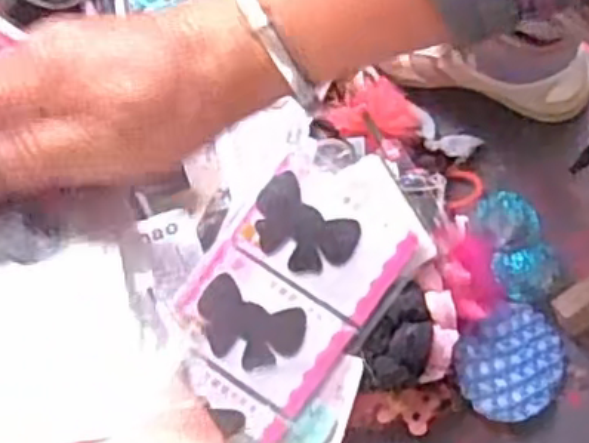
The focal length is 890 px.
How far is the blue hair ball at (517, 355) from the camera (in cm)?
75.2
